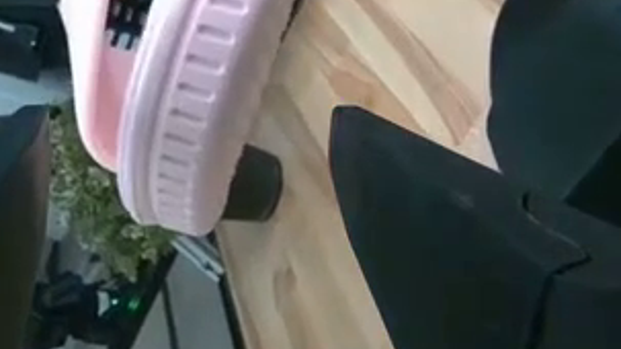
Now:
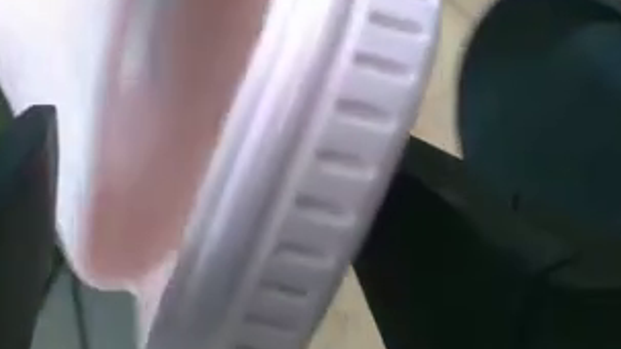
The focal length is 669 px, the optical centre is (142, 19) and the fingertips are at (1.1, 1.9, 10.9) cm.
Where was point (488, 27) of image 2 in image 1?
[511, 0]
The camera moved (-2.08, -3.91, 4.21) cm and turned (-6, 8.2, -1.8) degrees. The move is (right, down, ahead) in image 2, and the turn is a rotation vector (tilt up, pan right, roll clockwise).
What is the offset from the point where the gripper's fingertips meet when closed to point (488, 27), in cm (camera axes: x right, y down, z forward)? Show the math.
Match in image 1: (511, 0)
Lens distortion: small
With the camera's turn undone = (511, 0) rotated by (6, -8.2, 1.8) degrees = (398, -58)
Parallax in x = 398 − 488 = -90 px
Pixels from centre = 398 − 142 = 256 px
Depth = (focal length × move right − pixels from centre × move ahead) ÷ parallax = (669 × (-2.08) − 256 × 4.21) ÷ (-90) = (-1391.52 − 1077.76) ÷ (-90) = -2469.28 ÷ (-90) = 27.4 cm
Right of the camera = (x − centre x) × depth ÷ focal length = (488 − 142) × 27.4 ÷ 669 = 14.2 cm
Down from the camera = (y − centre y) × depth ÷ focal length = (27 − 19) × 27.4 ÷ 669 = 0.3 cm
Offset = (right, down, depth) − fingertips = (14.2, 0.3, 27.4) − (1.1, 1.9, 10.9) = (13.1, -1.6, 16.5) cm
Is that point where the fingertips would close? no
